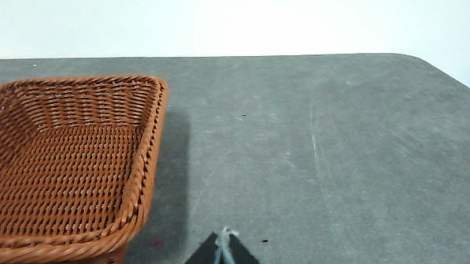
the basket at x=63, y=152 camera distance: 387 millimetres.
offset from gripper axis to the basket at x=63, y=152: 176 millimetres to the left; 48 millimetres down.
